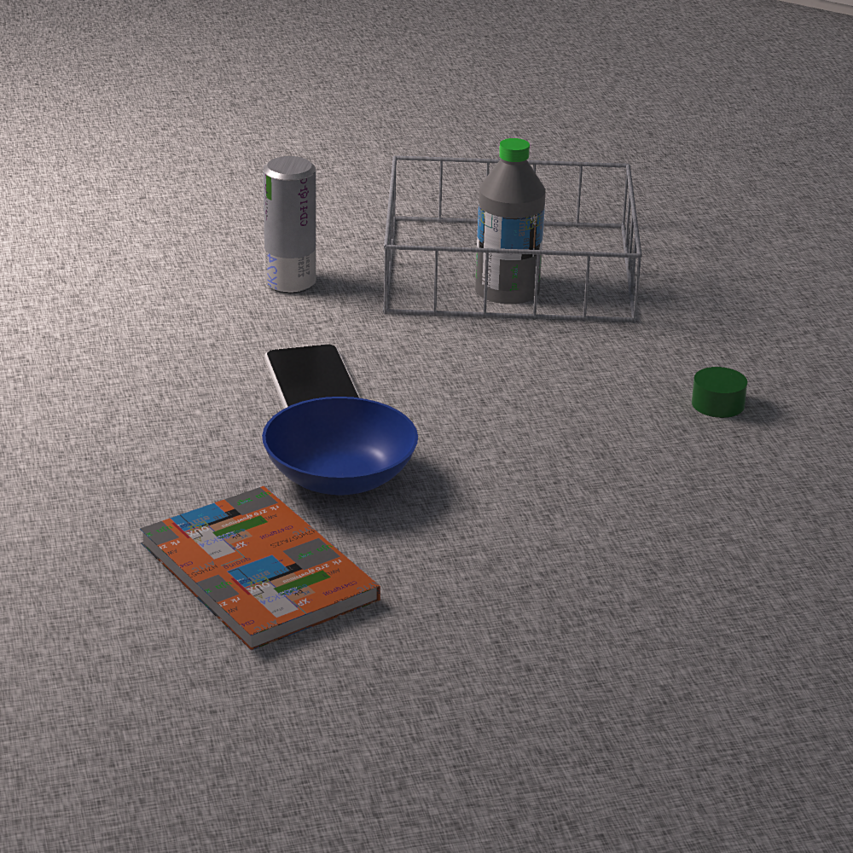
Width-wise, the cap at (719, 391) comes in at 5 cm.
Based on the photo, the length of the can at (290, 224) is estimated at 14 cm.
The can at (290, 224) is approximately 5 cm in width.
